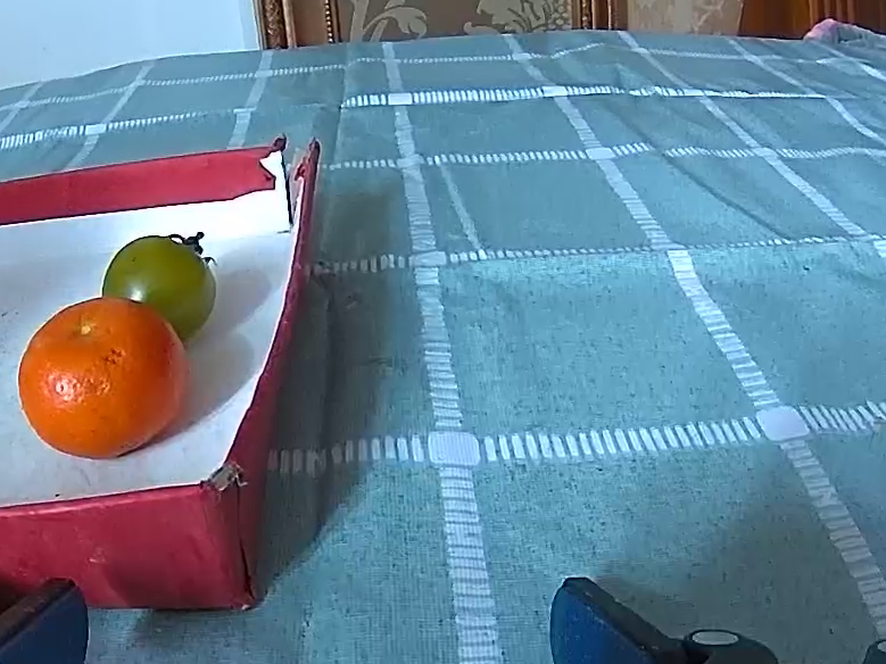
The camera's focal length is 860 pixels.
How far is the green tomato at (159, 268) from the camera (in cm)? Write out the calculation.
Physical size ≈ 3.2 cm
Opposite edges: (122, 248), (214, 300)
Size in pixels = √((214 − 122)² + (300 − 248)²) = 106 px
Distance = focal length × physical size ÷ size in pixels = 860 × 3.2 ÷ 106 = 26.0 cm
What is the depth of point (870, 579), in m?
0.157
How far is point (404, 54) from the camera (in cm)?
55.6
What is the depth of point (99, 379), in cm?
20.4
